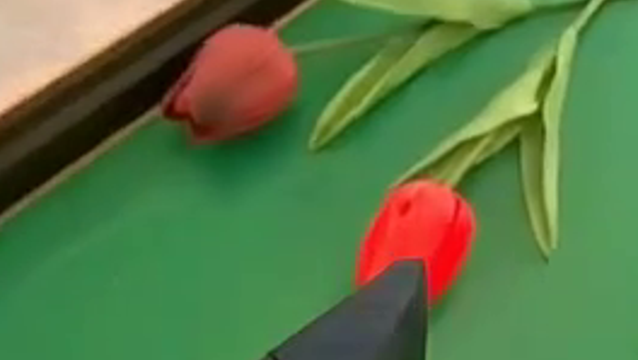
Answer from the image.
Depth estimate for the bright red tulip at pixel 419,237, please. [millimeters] 243 millimeters.
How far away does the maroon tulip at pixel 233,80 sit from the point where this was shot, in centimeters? 27.2 centimeters from the camera.
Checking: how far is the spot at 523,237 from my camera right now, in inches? Close to 10.8 inches.
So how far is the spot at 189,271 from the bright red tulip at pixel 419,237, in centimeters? Straight line: 7.7 centimeters.
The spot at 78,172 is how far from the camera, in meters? Its depth is about 0.288 meters.
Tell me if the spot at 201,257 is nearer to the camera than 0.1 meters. No.
